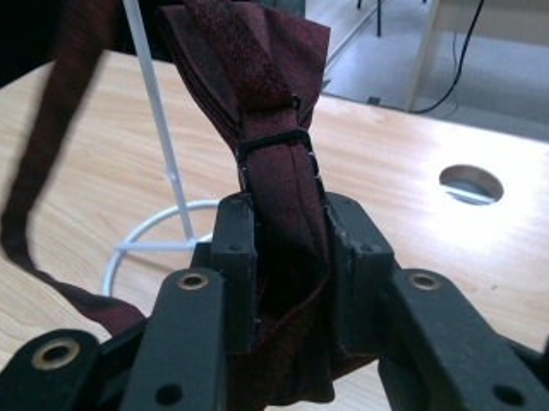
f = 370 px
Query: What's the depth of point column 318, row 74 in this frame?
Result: 12.5cm
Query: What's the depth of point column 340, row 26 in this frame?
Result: 220.2cm
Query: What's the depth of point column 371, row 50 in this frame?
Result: 198.5cm
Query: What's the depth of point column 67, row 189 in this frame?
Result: 32.7cm
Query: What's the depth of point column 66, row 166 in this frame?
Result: 34.9cm
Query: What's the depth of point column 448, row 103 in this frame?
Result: 158.6cm
